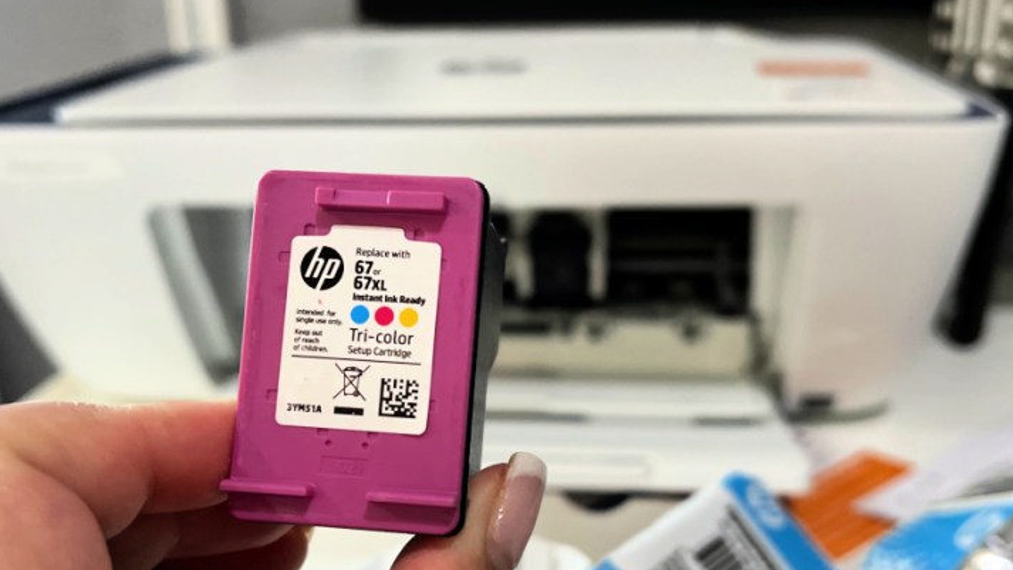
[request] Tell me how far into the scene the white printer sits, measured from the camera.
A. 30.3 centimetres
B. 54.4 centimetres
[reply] B
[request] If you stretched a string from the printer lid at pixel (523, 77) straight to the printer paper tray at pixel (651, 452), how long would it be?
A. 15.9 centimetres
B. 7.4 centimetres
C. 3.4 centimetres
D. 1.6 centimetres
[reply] A
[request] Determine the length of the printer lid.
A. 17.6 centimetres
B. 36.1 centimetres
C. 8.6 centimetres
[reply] B
